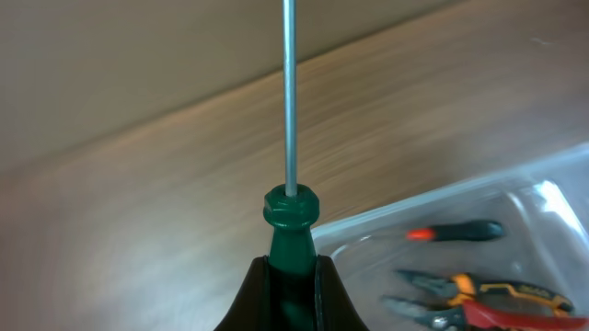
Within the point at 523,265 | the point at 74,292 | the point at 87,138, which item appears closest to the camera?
the point at 523,265

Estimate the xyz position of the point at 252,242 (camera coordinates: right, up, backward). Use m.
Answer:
(-0.049, -0.089, -0.350)

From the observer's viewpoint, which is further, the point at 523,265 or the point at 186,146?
the point at 186,146

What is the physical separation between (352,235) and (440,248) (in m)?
0.097

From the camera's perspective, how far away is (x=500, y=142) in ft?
1.177

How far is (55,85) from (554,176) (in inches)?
21.92

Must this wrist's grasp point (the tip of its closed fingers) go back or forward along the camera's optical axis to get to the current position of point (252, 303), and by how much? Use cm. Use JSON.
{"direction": "back", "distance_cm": 3.1}

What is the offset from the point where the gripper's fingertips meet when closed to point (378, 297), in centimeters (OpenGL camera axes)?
(9.1, -10.7, -22.4)

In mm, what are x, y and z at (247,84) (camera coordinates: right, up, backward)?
(-66, 115, -415)

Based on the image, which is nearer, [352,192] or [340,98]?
[352,192]

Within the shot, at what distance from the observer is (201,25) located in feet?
1.007

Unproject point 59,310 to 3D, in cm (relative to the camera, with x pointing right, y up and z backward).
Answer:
(-27.6, -16.8, -34.6)

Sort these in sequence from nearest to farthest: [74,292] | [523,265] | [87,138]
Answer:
[523,265] → [74,292] → [87,138]

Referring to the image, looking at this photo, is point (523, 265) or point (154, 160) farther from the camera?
point (154, 160)

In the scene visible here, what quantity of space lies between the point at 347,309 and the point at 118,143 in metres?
0.430

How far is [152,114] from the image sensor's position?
0.405m

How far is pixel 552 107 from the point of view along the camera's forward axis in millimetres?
367

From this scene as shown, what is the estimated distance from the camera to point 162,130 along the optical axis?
40.5 centimetres

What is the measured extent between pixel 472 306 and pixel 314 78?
12.64 inches

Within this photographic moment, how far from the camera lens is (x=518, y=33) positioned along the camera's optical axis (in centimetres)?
40.1

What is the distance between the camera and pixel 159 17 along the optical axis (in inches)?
11.09

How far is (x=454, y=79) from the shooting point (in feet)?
1.278

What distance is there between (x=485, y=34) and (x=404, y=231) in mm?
297

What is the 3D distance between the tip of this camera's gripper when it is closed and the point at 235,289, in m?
0.271

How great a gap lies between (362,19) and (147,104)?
0.985 feet

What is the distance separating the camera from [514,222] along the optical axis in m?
0.329

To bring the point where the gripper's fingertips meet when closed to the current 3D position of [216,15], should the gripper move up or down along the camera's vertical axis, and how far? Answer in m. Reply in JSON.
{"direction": "up", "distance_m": 0.188}
